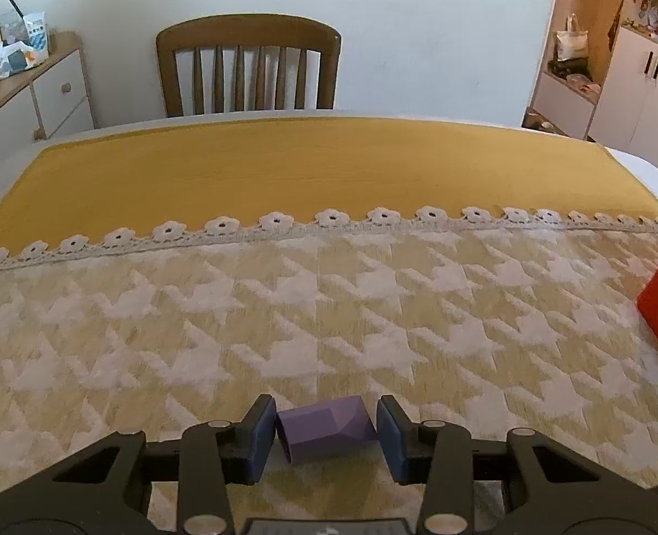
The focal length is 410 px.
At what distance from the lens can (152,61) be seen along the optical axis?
0.866 m

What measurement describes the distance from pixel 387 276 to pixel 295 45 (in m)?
0.761

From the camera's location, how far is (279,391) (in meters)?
0.172

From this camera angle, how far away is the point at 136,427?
152 millimetres

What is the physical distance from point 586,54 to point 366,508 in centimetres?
322.4

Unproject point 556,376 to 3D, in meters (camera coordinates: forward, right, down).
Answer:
(0.184, 0.119, 0.054)

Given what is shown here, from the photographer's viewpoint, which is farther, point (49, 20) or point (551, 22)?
point (551, 22)

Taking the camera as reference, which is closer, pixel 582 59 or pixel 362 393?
pixel 362 393

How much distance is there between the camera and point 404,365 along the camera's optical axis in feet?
0.610

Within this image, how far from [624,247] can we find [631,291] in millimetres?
57

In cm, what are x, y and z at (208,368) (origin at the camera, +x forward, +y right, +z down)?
(17.8, -5.5, 4.5)

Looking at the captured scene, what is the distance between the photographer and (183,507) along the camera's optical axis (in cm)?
6.0

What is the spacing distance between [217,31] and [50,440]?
92.9 cm

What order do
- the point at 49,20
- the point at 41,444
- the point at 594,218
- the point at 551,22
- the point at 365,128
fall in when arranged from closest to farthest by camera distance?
the point at 41,444, the point at 594,218, the point at 365,128, the point at 49,20, the point at 551,22

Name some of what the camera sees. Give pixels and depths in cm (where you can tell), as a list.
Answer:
- patterned tablecloth (276,314): 20.4 cm
- cluttered sideboard (1,84)
- small purple faceted block (325,428): 13.0 cm
- wooden chair (250,31): 80.9 cm

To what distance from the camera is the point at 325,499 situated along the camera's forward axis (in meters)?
0.138

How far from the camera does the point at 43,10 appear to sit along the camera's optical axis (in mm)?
672

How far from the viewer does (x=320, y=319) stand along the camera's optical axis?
0.203m
